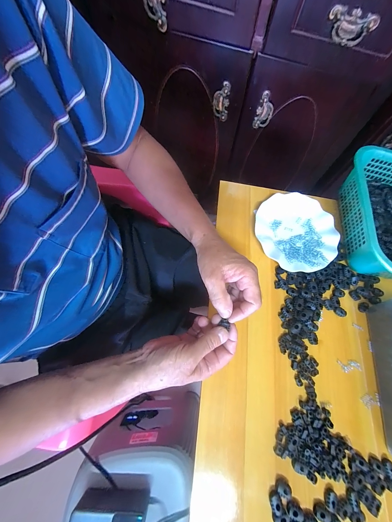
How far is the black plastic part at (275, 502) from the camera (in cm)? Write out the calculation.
Edges: (272, 488), (279, 516)
True size ≈ 4.0 cm
Apparent size = √((279 − 272)² + (516 − 488)²) = 29 px
Focal length ≈ 190 px
Distance from the camera = focal length × true size / apparent size = 190 × 4.0 / 29 = 26.2 cm
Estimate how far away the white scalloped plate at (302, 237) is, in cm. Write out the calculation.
Edges: (254, 233), (340, 234)
True size ≈ 18.6 cm
Apparent size = √((340 − 254)² + (234 − 233)²) = 86 px
Distance from the camera = focal length × true size / apparent size = 190 × 18.6 / 86 = 41.1 cm
